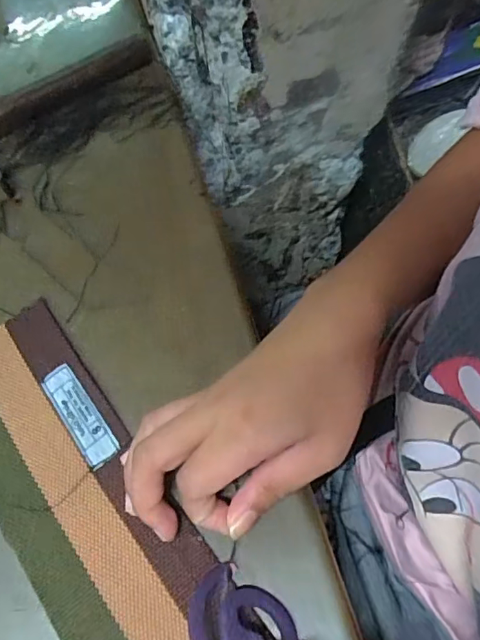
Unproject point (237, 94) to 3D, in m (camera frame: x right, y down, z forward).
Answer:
(-0.003, -0.198, 0.435)

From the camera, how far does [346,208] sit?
2.246 feet

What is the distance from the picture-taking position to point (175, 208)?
35.5cm

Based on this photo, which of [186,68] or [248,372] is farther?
[186,68]

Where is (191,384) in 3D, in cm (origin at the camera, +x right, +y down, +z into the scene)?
(-2.9, 3.7, 29.8)

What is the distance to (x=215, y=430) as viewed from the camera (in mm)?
236

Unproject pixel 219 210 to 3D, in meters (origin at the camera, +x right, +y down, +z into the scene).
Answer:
(-0.026, -0.126, 0.573)

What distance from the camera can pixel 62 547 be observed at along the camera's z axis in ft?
0.85

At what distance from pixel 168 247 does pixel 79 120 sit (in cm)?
14.2

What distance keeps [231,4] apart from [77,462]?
1.100 ft

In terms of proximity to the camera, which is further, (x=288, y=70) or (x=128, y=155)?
(x=288, y=70)

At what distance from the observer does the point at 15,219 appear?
13.79 inches

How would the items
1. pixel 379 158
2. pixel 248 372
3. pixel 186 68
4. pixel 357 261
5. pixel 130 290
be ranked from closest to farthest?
pixel 248 372
pixel 357 261
pixel 130 290
pixel 186 68
pixel 379 158

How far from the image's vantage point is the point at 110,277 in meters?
0.33

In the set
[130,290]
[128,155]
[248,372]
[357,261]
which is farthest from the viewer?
[128,155]

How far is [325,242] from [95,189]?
0.41 m

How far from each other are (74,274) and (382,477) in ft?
0.85

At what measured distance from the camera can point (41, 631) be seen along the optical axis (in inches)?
9.57

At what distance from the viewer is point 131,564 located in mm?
257

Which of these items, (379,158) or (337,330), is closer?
(337,330)

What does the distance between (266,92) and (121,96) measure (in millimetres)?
127

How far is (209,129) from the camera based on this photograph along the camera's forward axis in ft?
1.65

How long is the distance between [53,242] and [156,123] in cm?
13.2
